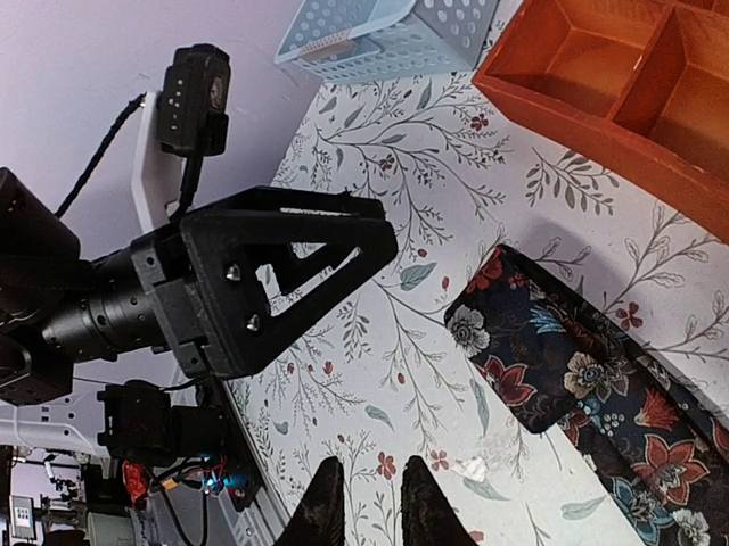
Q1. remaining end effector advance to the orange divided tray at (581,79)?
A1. approx. 165 millimeters

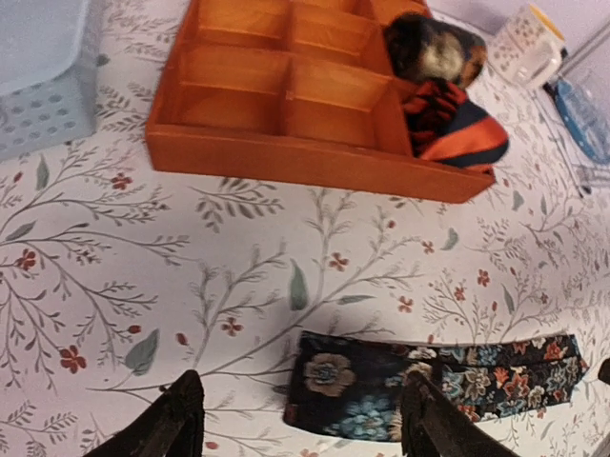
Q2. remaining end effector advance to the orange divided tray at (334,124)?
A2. approx. 218 millimeters

